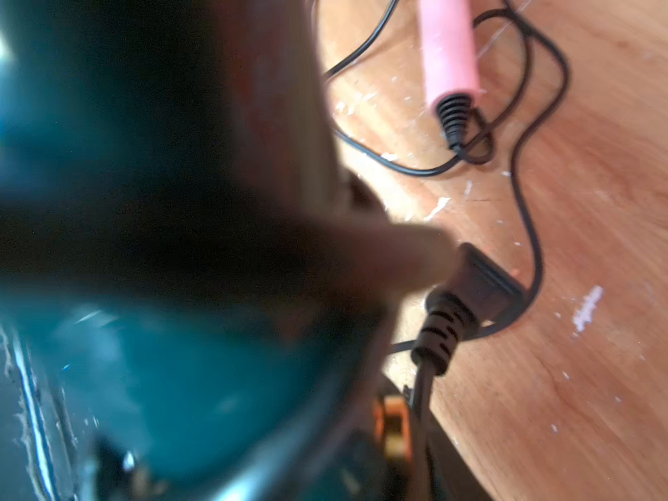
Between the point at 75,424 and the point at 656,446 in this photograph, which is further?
the point at 75,424

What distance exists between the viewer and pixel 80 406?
0.749 ft

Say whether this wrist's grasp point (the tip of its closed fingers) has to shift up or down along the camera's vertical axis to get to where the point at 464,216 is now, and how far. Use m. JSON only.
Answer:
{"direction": "up", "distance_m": 0.070}

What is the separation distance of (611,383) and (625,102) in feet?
0.56

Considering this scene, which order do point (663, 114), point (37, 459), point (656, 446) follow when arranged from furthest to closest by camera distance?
1. point (37, 459)
2. point (663, 114)
3. point (656, 446)

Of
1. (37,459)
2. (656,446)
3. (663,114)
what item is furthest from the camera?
(37,459)

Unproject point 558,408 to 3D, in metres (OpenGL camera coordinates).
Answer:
(0.126, -0.082, -0.154)

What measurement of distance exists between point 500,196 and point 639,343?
0.350 feet

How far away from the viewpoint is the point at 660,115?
0.573 ft

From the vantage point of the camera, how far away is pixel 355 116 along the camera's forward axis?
0.749ft

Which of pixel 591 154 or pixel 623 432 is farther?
pixel 591 154

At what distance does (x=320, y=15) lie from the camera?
0.863 ft

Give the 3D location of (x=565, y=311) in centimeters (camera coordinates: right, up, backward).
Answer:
(13.9, -3.4, -16.3)

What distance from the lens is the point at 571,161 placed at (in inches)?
7.14

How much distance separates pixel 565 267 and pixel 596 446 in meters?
0.09

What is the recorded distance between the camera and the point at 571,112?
0.19 m

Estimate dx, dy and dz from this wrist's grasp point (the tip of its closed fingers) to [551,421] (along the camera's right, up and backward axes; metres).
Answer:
(0.117, -0.040, -0.057)

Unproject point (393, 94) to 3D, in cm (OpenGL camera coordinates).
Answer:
(4.8, 11.9, -22.5)

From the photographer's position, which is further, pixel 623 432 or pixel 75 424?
pixel 75 424

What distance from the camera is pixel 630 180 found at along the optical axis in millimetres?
171

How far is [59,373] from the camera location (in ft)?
0.79

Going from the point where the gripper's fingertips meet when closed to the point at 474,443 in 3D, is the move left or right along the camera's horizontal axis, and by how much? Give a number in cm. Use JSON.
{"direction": "right", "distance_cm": 7.6}

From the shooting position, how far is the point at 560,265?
169mm

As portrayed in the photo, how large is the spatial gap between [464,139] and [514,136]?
46mm

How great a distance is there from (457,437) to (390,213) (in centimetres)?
13.6

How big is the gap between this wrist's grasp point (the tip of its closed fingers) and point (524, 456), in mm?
129

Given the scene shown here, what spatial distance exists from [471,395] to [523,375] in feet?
0.10
